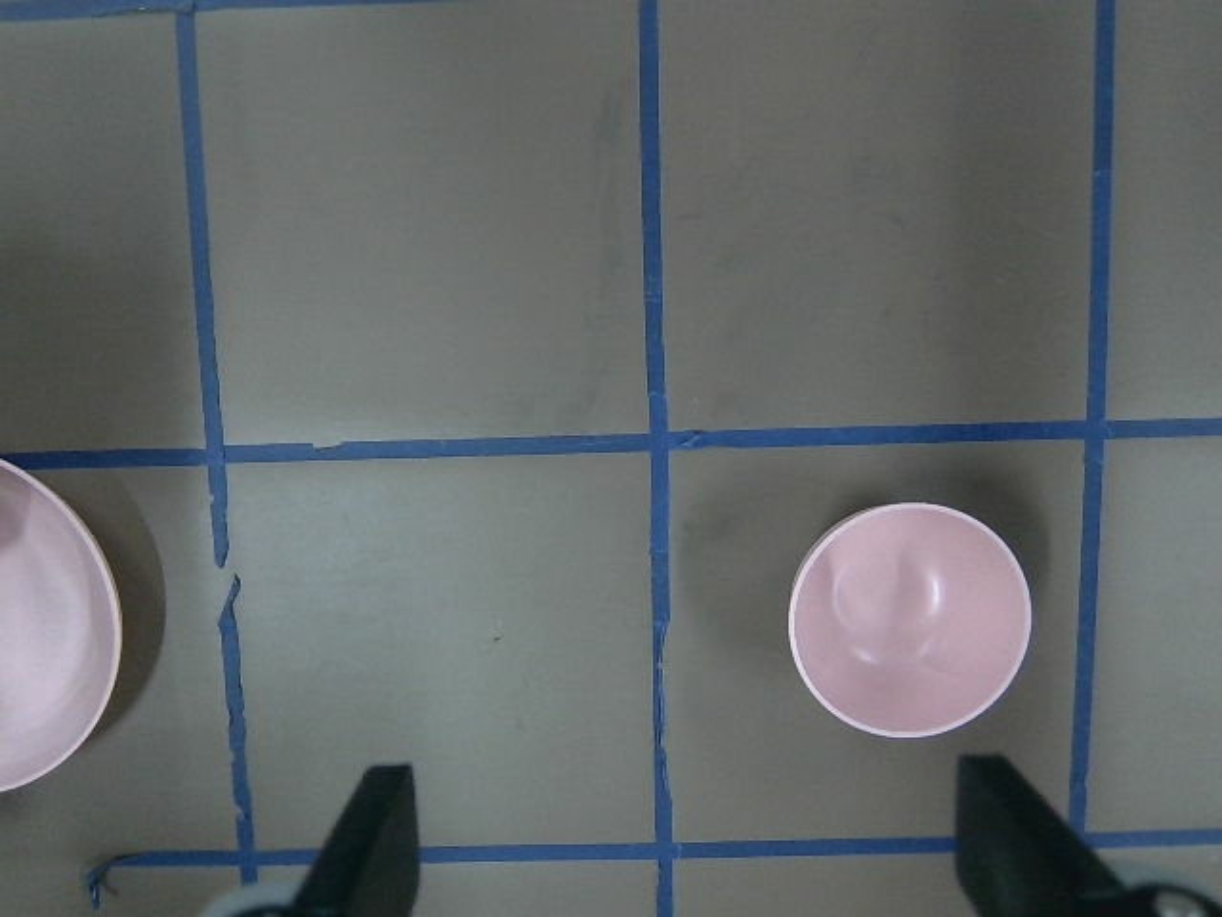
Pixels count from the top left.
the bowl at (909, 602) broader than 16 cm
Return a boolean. False
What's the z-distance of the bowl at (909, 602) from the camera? Close to 19.1 in.
